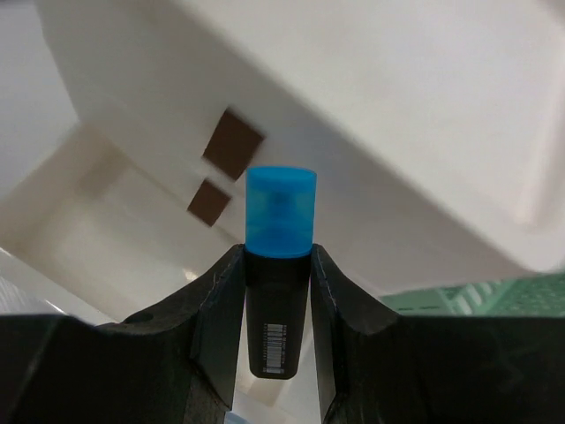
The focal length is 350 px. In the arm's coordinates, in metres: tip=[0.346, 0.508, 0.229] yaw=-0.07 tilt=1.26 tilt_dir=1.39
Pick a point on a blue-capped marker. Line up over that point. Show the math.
Blue-capped marker: at (281, 208)
Where the gripper would land: (277, 253)
Error right in the picture: about -0.009 m
Error up in the picture: about 0.007 m
Picture right, in the arm's axes = (cos(yaw), sin(yaw)) = (cos(-0.07), sin(-0.07)) = (0.998, -0.070)
Picture up, in the arm's axes = (-sin(yaw), cos(yaw)) = (0.070, 0.998)
Move = error right * picture right + error up * picture up = -0.009 * (0.998, -0.070) + 0.007 * (0.070, 0.998) = (-0.008, 0.008) m
Goal = tip + move = (0.346, 0.508) + (-0.008, 0.008) = (0.338, 0.516) m
Distance to move = sqrt((-0.008)^2 + 0.008^2) = 0.011 m
Lined up before the move (within 0.02 m)? 0.011 < 0.02, so yes
